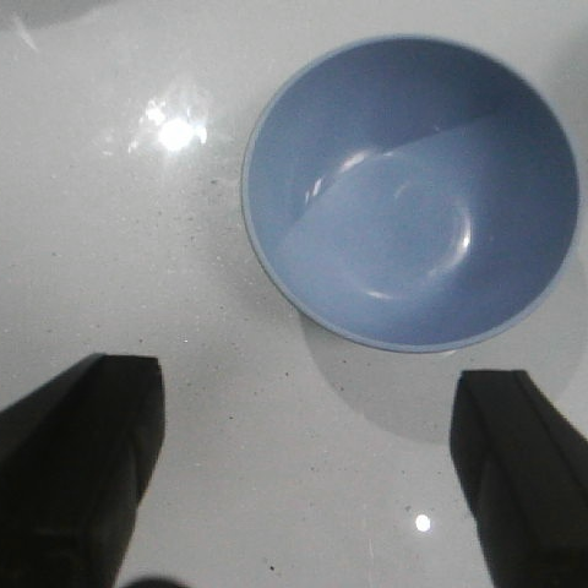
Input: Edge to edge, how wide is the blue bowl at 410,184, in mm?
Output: 132
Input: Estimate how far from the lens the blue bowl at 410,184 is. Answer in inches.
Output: 11.7
